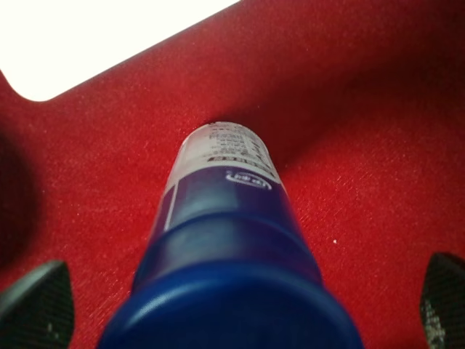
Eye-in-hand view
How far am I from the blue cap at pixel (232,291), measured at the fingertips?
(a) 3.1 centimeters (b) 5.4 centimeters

(b) 5.4 centimeters

